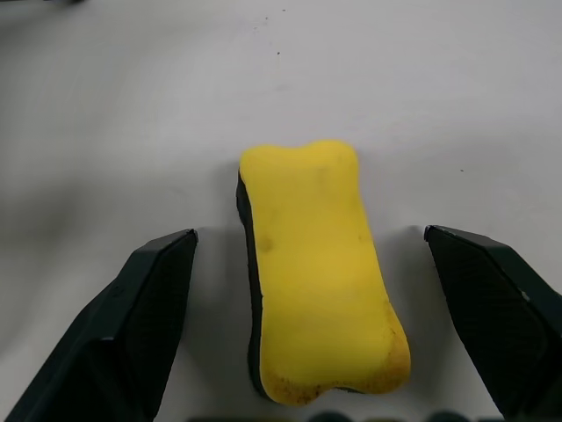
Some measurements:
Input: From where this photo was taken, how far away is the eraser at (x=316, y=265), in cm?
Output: Depth: 9 cm.
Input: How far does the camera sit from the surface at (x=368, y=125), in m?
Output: Estimated at 0.13 m.
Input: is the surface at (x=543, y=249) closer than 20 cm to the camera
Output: Yep
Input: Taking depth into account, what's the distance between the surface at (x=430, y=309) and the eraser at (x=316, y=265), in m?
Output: Straight line: 0.04 m.
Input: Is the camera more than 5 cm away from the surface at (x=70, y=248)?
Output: Yep
